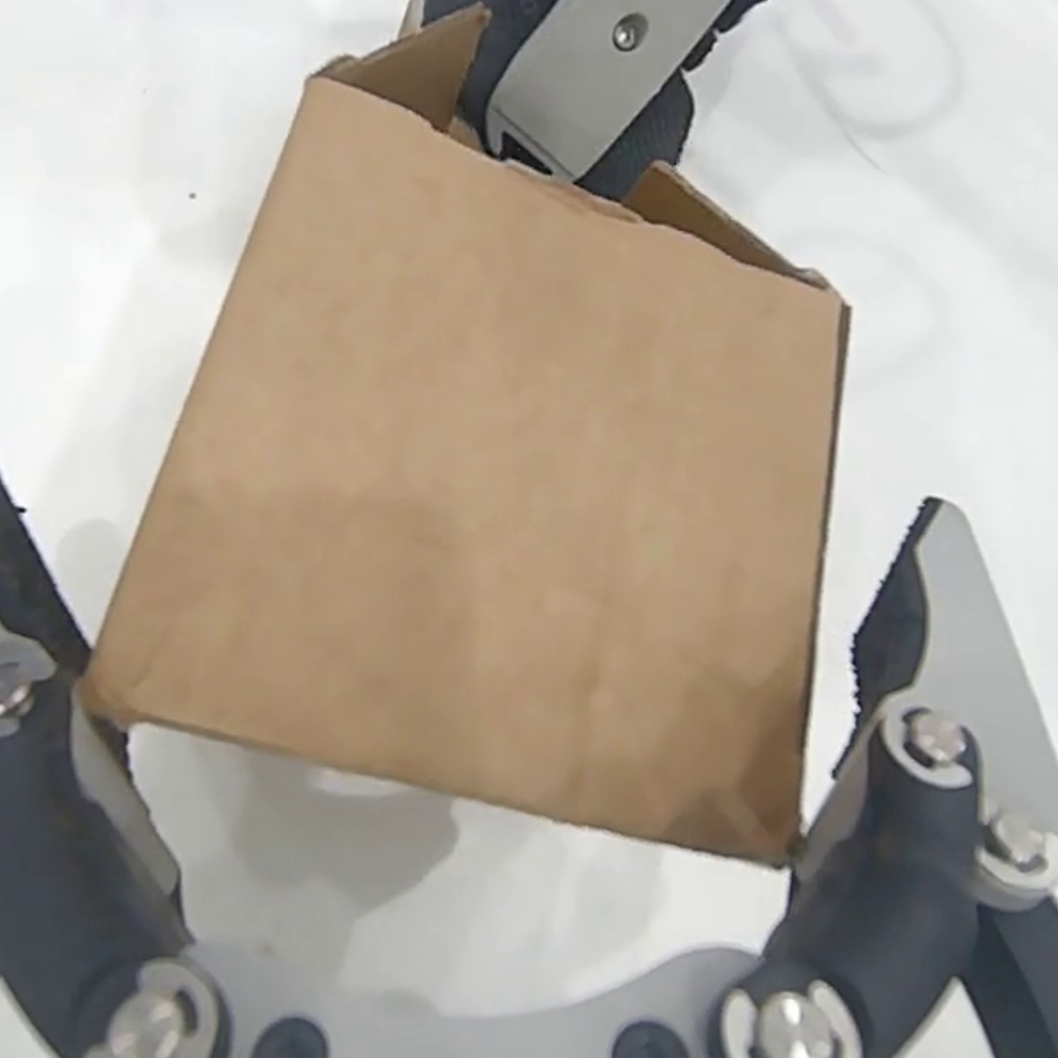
The width of the carton at 492,505 is 8.2 centimeters.
